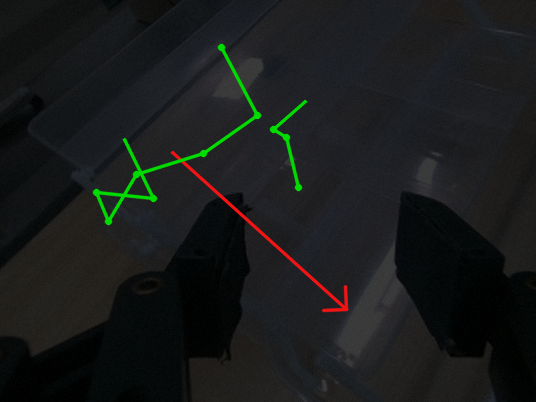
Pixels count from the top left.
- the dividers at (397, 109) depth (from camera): 389 mm.
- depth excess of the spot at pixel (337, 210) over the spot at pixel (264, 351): 51 mm.
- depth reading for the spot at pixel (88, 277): 373 mm.
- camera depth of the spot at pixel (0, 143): 1545 mm.
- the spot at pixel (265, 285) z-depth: 320 mm.
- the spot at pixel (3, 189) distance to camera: 1376 mm.
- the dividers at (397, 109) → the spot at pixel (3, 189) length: 1490 mm.
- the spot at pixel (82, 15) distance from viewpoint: 1121 mm.
